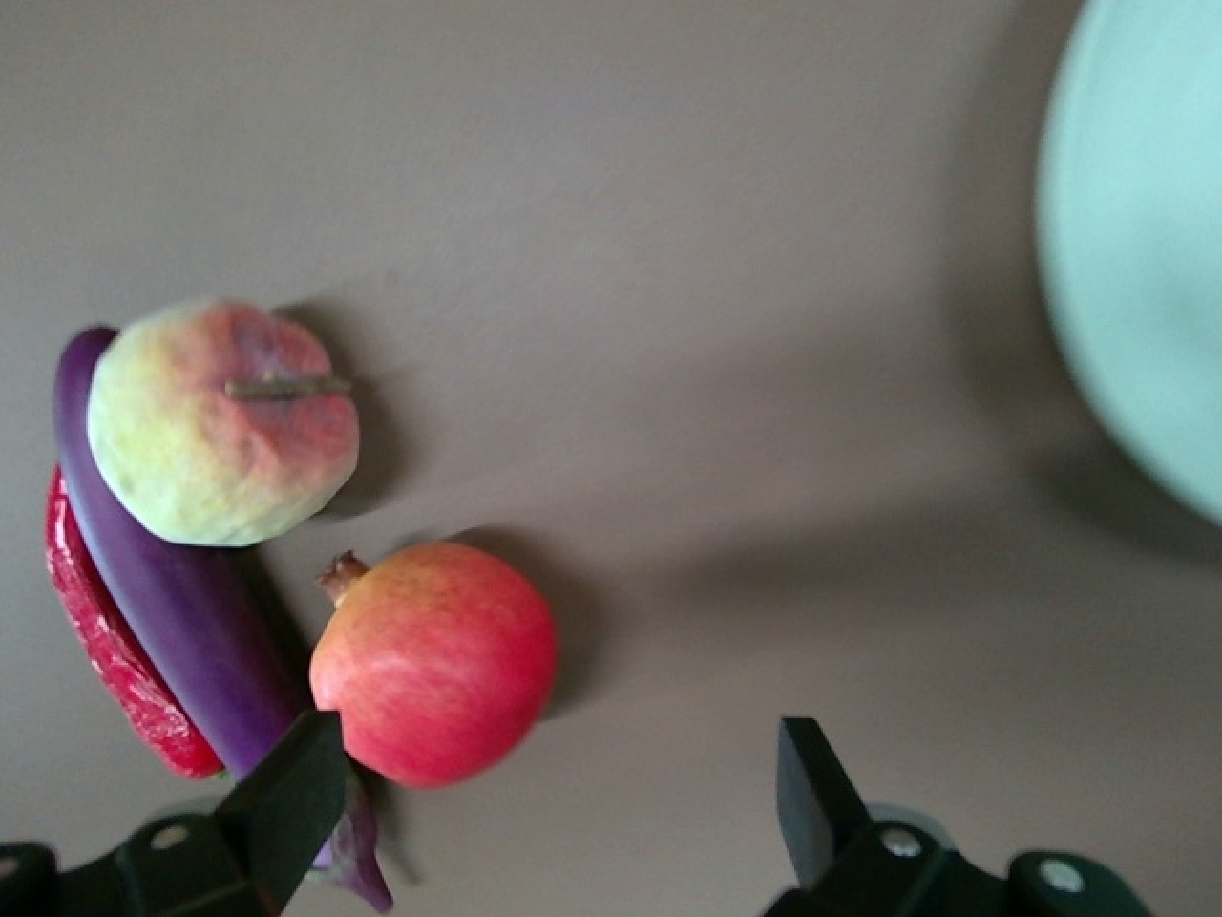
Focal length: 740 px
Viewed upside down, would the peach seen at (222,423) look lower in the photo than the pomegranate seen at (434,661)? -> Yes
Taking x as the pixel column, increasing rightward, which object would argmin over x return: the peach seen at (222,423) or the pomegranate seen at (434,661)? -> The peach
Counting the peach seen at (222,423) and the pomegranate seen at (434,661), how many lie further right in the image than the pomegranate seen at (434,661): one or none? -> None
